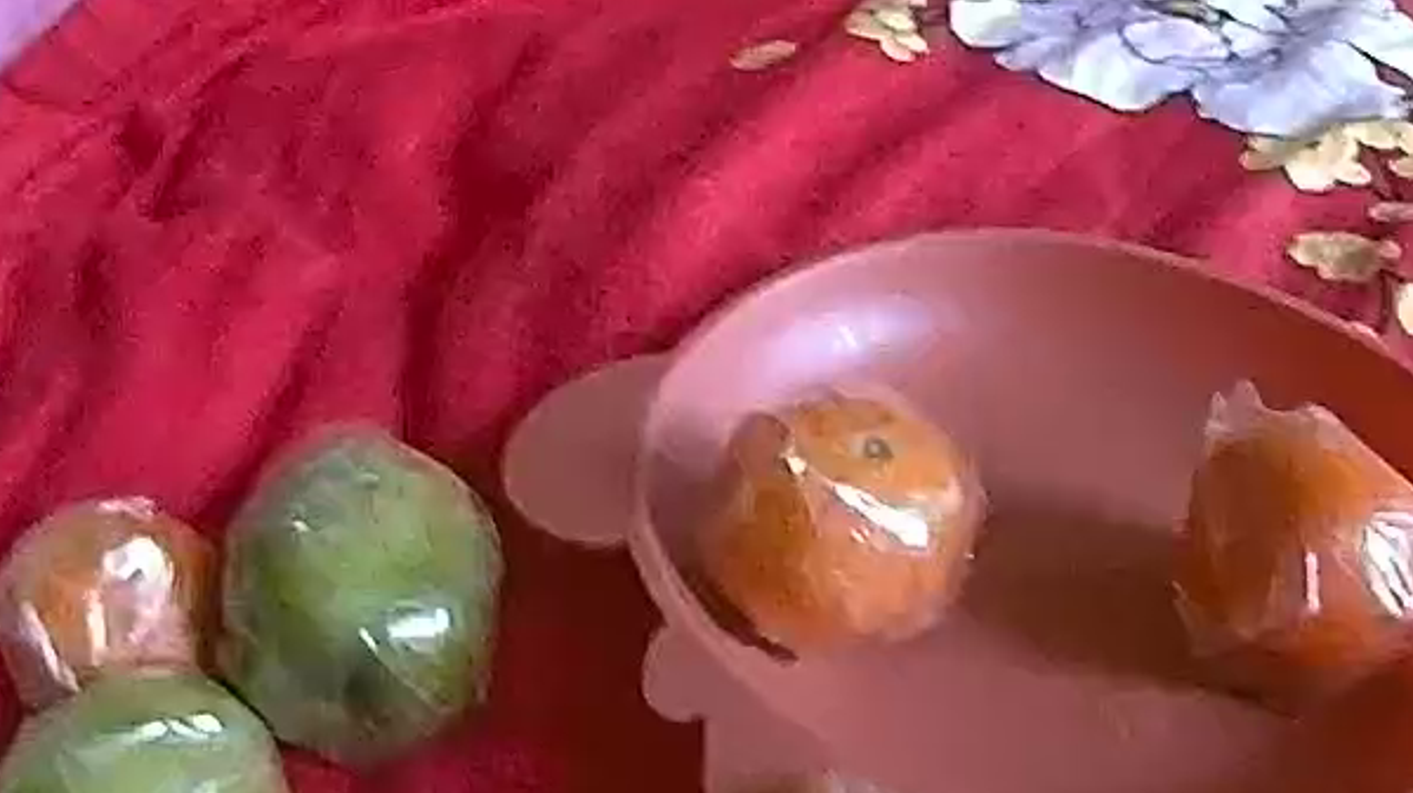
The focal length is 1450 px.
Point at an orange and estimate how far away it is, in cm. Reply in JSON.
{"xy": [838, 527], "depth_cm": 20.6}
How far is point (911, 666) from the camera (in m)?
0.220
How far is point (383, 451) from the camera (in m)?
0.225
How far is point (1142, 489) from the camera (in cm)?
24.3
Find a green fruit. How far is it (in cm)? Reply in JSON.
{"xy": [366, 569], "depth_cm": 20.8}
